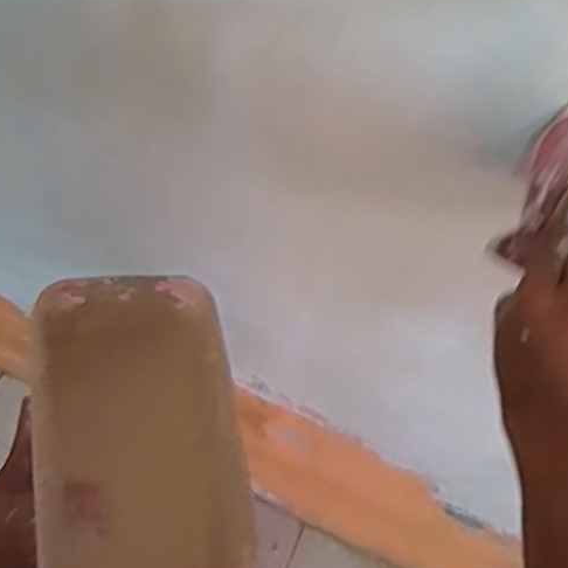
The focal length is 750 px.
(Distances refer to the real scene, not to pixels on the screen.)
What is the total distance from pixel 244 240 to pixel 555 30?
0.409 meters

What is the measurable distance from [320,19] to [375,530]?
152.2 centimetres

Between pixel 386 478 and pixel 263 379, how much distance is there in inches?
30.12

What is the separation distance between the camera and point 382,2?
426mm

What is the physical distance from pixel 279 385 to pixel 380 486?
77.3cm

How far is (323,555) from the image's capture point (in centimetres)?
180.9

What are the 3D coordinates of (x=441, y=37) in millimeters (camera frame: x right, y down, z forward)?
(90, -141, 433)

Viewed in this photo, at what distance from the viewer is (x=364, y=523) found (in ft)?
5.840

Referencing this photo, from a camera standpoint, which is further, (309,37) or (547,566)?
(309,37)

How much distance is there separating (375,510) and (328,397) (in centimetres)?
81.6

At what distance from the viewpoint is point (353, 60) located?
1.573ft

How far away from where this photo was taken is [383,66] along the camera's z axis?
1.554ft

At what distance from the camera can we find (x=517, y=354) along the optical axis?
45.0cm

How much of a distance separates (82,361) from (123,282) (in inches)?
2.50

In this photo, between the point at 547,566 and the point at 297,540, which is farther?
the point at 297,540

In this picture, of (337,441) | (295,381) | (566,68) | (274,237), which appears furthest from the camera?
(337,441)

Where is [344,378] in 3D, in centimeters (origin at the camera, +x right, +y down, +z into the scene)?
(7.8, 12.3, 99.0)

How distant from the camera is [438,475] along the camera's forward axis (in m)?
1.146

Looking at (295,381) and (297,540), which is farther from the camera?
(297,540)

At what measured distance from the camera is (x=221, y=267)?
0.814 metres

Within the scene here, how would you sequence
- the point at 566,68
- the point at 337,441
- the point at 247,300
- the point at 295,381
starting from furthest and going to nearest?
the point at 337,441 → the point at 295,381 → the point at 247,300 → the point at 566,68

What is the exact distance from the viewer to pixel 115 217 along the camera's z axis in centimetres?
79.4

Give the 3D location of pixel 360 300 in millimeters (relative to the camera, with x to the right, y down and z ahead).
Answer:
(81, 18, 806)
